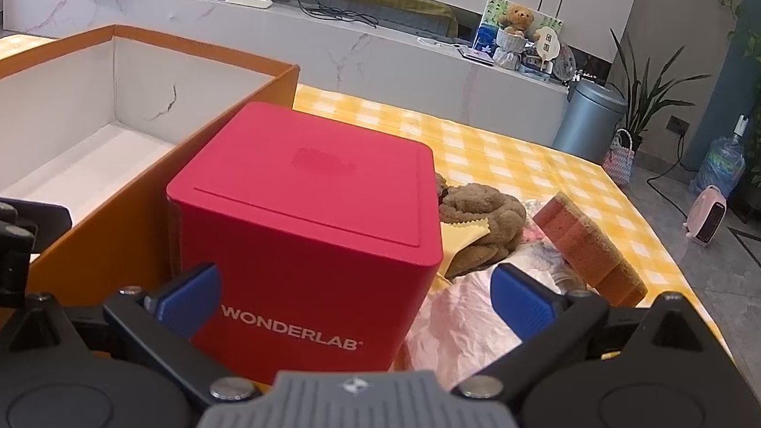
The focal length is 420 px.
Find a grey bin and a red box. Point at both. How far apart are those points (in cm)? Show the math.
Grey bin: at (595, 109), depth ≈ 149.6 cm
Red box: at (315, 219), depth ≈ 16.5 cm
Offset in the image plane ≈ 99.5 cm
Depth offset = 149.6 − 16.5 = 133.1 cm
Distance = √(offset in the image plane² + depth offset²) = √(99.5² + 133.1²) = 166.2 cm
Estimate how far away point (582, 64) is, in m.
1.85
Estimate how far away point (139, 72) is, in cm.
37.4
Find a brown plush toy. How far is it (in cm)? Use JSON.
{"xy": [466, 203], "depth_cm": 32.7}
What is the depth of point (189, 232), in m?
0.16
